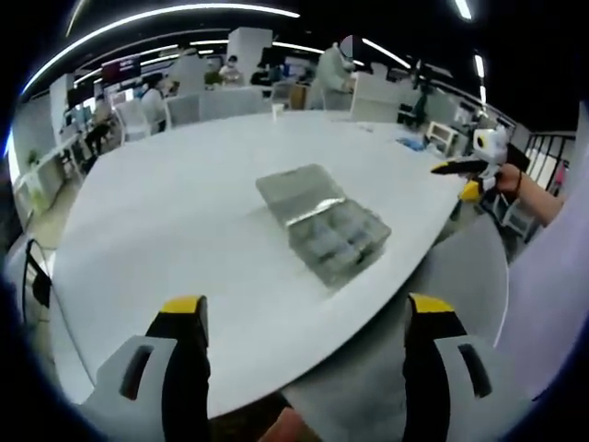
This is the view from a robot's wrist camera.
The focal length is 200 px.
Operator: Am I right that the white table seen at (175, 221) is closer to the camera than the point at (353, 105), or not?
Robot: yes
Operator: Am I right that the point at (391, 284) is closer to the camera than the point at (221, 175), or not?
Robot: yes
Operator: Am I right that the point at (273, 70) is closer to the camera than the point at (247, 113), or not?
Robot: no
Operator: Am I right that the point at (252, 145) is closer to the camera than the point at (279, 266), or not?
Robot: no
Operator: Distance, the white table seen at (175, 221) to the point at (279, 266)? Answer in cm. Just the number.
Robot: 25.3
